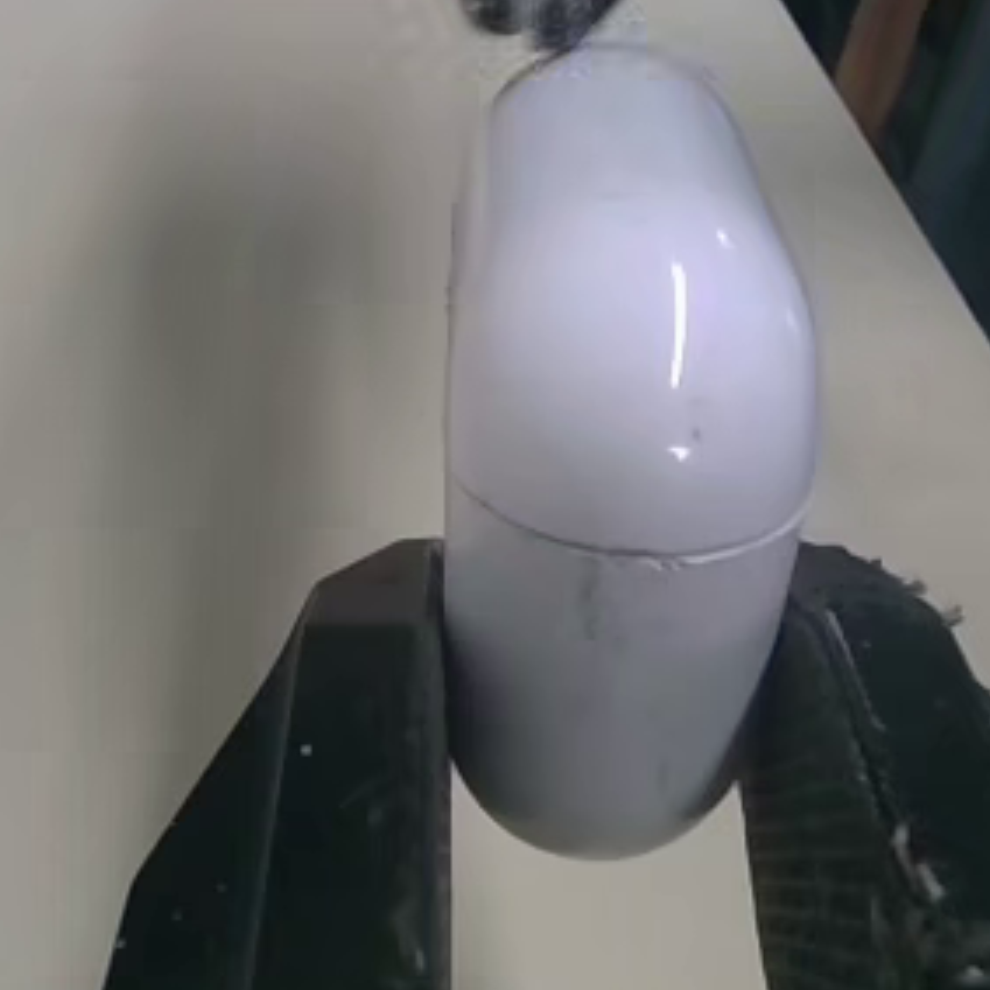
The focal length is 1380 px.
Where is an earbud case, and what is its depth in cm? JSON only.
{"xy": [624, 435], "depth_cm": 6.7}
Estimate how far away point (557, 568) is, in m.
0.071
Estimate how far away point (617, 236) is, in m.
0.070
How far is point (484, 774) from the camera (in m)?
0.082
